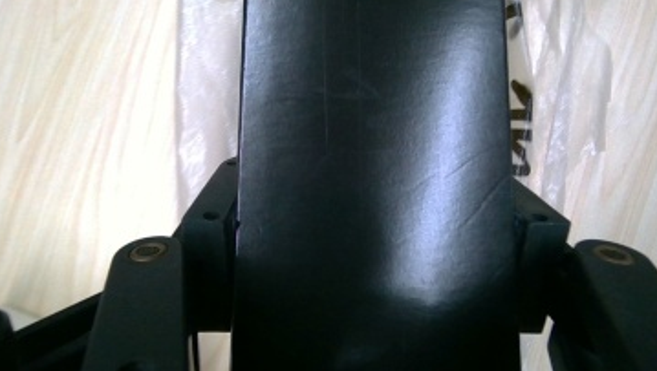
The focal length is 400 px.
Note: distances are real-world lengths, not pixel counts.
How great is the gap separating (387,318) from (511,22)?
23.4 cm

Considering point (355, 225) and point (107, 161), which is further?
point (107, 161)

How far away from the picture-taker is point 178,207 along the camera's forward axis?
251 millimetres

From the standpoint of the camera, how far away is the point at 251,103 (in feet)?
0.255

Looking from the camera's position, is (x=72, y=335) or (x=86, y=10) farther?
(x=86, y=10)

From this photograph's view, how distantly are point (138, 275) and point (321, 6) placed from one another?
0.061 meters

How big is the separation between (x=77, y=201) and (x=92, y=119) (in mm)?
55

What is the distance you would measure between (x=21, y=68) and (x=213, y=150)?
148 millimetres

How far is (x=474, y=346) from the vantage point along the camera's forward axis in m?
0.073

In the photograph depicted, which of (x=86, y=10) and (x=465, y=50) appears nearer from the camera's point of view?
(x=465, y=50)

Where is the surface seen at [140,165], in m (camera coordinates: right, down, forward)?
(-0.121, -0.013, 0.255)

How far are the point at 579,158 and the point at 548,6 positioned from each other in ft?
0.311

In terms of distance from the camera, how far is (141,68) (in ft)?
0.854

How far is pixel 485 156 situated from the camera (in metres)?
0.076

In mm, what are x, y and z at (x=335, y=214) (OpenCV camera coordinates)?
(1, 6, 76)

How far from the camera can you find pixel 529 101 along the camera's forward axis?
201 millimetres

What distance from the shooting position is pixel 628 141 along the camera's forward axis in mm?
231

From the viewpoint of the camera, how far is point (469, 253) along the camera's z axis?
0.075 metres

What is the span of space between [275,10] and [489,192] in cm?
5.5

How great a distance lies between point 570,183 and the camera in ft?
0.761

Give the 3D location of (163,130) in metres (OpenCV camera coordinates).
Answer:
(-0.106, -0.035, 0.256)
